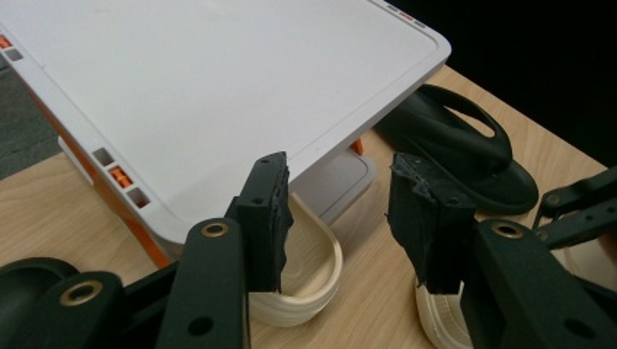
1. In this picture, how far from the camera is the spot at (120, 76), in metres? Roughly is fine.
0.17 m.
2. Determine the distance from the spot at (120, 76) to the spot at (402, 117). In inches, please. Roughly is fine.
12 in.
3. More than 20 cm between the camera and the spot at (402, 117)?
Yes.
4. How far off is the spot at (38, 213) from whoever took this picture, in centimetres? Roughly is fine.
28 cm.
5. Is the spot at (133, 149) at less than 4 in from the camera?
No.
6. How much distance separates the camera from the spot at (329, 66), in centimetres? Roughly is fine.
20 cm.
